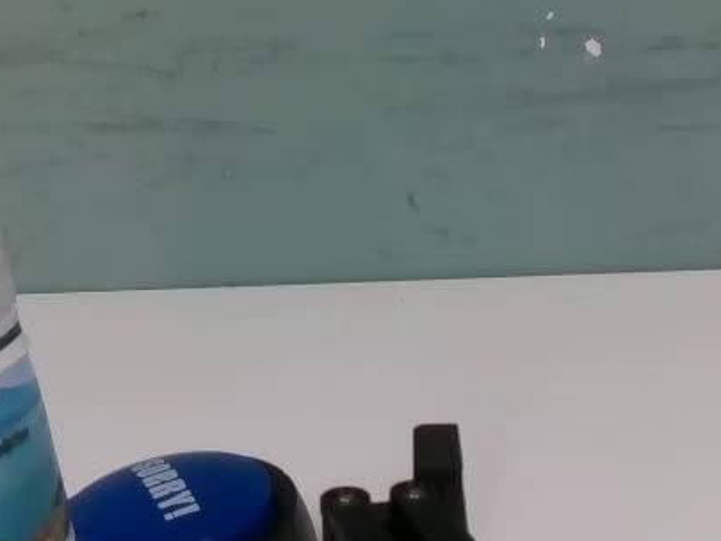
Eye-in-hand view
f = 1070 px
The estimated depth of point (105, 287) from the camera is 0.69 meters.
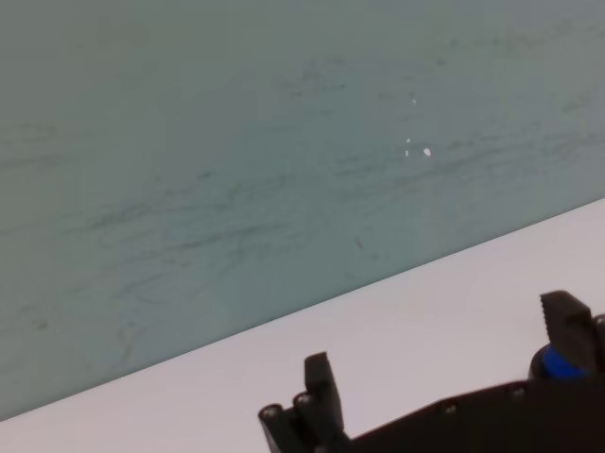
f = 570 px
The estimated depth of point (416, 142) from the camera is 0.64 meters.
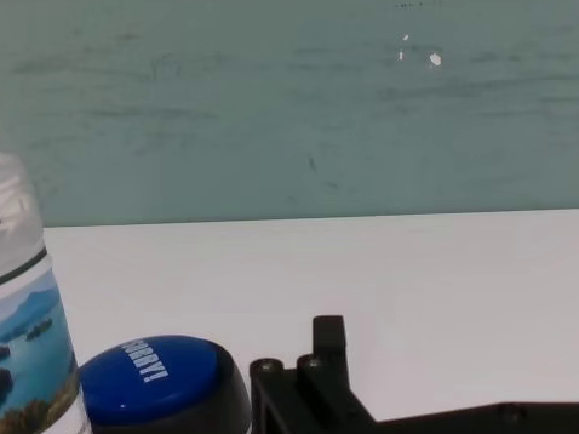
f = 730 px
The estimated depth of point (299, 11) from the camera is 0.58 meters.
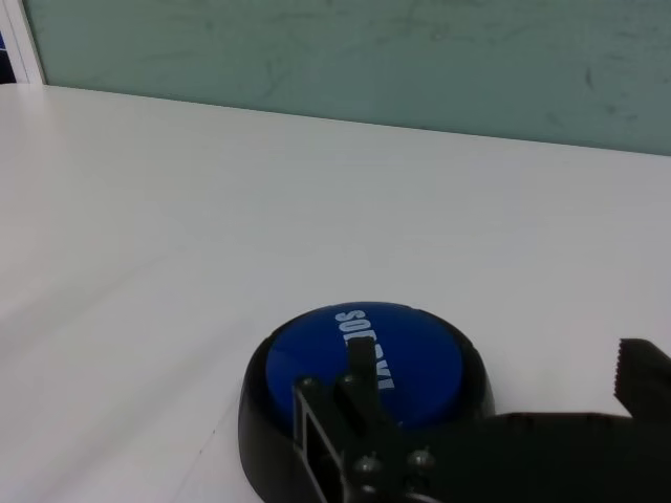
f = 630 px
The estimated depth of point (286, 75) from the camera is 0.55 meters.
